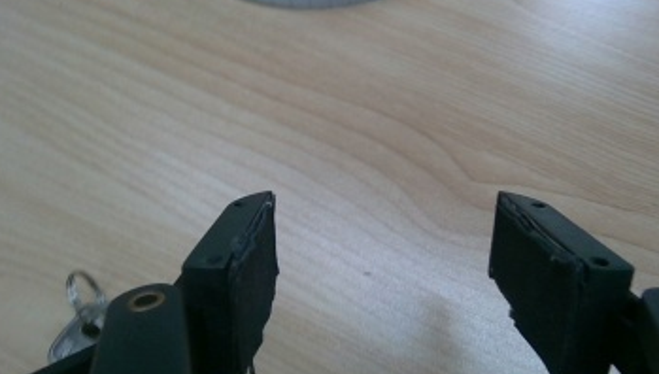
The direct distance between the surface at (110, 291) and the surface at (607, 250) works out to 6.0 inches.
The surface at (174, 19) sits 8.5 inches from the camera.
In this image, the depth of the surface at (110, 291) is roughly 5.9 inches.
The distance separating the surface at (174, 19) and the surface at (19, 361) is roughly 6.5 inches.
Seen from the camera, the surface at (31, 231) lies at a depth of 6.5 inches.
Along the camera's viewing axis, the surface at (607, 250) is 2.8 inches out.
